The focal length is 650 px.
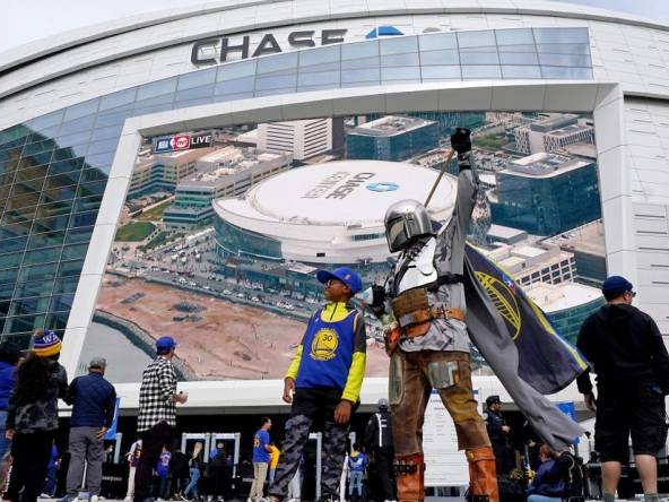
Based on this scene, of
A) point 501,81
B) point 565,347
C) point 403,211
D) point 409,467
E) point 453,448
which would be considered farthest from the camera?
point 501,81

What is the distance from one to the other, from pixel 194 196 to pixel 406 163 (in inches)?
300

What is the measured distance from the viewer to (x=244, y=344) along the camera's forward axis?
20500 millimetres

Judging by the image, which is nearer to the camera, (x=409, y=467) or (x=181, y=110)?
(x=409, y=467)

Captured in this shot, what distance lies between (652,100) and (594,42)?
131 inches

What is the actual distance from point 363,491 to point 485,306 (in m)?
9.53

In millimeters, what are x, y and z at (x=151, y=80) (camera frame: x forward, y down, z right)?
(27322, -7019, -7516)

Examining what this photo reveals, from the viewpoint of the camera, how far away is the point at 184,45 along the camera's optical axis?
92.7 feet

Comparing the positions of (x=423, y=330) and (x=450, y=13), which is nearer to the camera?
(x=423, y=330)

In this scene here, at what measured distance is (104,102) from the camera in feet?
90.5

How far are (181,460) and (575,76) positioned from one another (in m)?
19.3

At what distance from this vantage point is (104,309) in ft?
73.0

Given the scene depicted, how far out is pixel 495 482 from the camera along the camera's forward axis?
3.91 m

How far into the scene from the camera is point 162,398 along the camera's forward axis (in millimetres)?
6581

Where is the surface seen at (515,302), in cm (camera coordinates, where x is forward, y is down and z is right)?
(619, 49, 174)

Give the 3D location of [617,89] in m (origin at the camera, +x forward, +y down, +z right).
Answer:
(23.66, -5.94, 10.44)

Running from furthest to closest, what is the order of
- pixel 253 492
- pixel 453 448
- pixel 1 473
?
pixel 253 492, pixel 453 448, pixel 1 473

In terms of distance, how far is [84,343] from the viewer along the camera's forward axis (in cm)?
2194

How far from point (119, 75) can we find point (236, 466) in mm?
18024

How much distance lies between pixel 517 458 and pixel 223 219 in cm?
1435

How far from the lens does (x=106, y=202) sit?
24656mm

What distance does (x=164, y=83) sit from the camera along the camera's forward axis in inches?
1059
